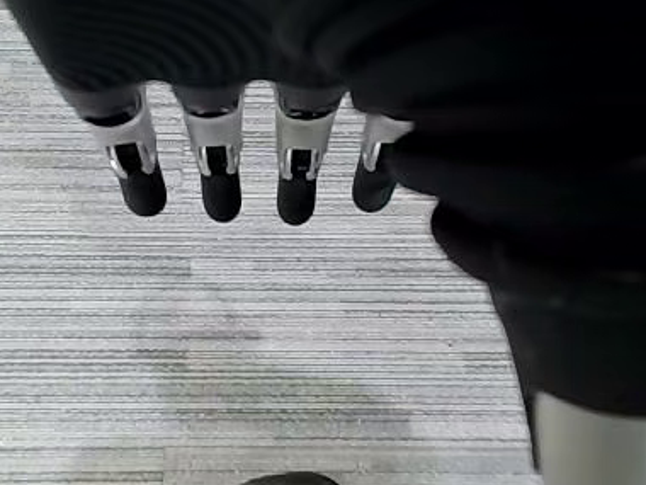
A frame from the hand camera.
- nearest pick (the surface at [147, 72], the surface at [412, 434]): surface at [147, 72]
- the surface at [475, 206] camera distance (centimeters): 6
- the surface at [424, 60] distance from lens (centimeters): 6
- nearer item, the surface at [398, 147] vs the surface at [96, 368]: surface at [398, 147]
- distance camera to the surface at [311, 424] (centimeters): 55
